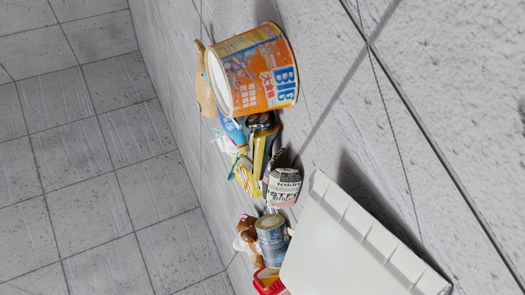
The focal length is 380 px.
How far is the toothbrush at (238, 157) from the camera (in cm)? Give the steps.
Edge pixels: (228, 135), (228, 180)
Actual size across the line of sight: about 12.0 cm
Size in the image = 180 - 135 = 45 px
Depth = focal length * actual size / size in the image = 380 * 12.0 / 45 = 101.3 cm
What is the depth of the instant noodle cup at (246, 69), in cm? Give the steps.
Edge pixels: (209, 85), (294, 57)
Actual size across the line of sight: about 15.0 cm
Size in the image = sqrt((294 - 209)^2 + (85 - 57)^2) = 89 px
Depth = focal length * actual size / size in the image = 380 * 15.0 / 89 = 64.0 cm
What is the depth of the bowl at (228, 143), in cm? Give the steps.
Edge pixels: (221, 135), (234, 156)
Actual size across the line of sight: about 6.7 cm
Size in the image = sqrt((234 - 221)^2 + (156 - 135)^2) = 25 px
Depth = focal length * actual size / size in the image = 380 * 6.7 / 25 = 101.8 cm
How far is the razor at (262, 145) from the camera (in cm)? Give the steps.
Edge pixels: (252, 114), (261, 179)
Actual size across the line of sight: about 13.1 cm
Size in the image = sqrt((261 - 252)^2 + (179 - 114)^2) = 66 px
Depth = focal length * actual size / size in the image = 380 * 13.1 / 66 = 75.4 cm
